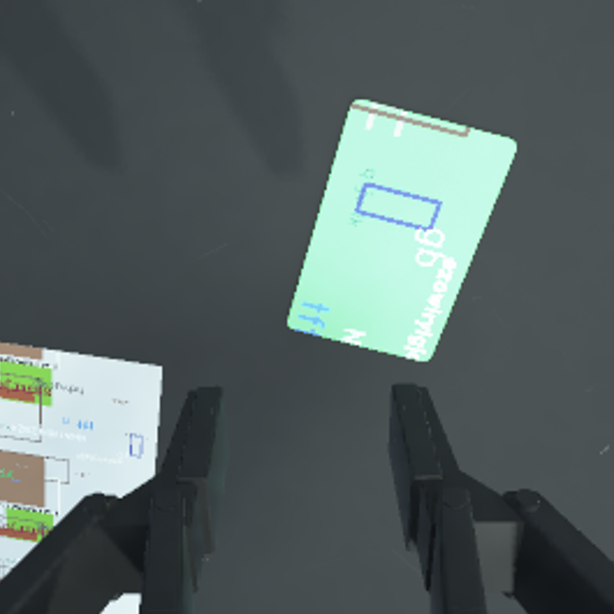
lens-to-card located at <397, 228> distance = 202 millimeters
the card located at <397, 228>–pixel <357, 165> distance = 26 millimeters
range to pixel <61, 429> = 251 millimeters
depth of pixel <591, 401> = 237 millimeters
